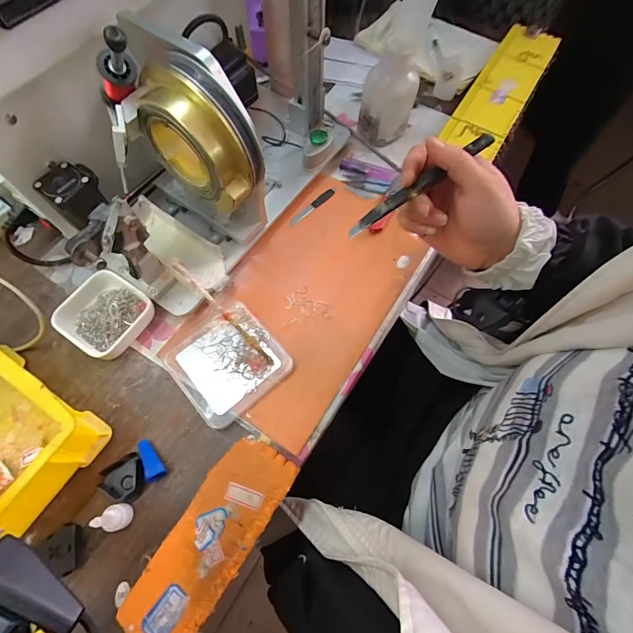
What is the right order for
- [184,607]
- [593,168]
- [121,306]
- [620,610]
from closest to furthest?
[620,610] → [184,607] → [121,306] → [593,168]

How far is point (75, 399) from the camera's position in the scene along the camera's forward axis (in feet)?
1.21

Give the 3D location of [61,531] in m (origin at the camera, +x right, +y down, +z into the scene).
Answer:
(-0.224, 0.189, 0.306)

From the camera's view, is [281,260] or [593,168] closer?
[281,260]

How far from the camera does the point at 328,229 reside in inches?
17.94

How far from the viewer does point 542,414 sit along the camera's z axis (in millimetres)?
249

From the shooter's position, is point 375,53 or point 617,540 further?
point 375,53

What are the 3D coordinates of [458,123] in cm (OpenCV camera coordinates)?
(20.0, -27.2, 49.2)

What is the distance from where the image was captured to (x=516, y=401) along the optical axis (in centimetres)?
27.0

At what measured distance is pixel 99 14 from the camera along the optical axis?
0.28 m

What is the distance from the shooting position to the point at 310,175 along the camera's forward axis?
18.18 inches

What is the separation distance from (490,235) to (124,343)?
1.258 ft

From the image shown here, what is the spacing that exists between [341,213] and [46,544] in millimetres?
456

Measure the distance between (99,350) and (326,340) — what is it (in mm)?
241

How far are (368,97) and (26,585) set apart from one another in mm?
573

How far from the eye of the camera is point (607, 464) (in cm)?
20.5

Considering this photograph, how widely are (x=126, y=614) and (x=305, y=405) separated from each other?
0.22 m

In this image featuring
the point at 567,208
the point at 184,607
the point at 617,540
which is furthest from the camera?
the point at 567,208

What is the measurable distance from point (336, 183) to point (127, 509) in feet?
1.44

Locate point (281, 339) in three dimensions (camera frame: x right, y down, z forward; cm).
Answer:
(-3.9, 2.6, 39.1)

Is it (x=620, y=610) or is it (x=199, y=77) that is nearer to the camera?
(x=620, y=610)

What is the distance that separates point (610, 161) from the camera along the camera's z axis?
106.9 cm

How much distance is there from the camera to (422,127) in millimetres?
527
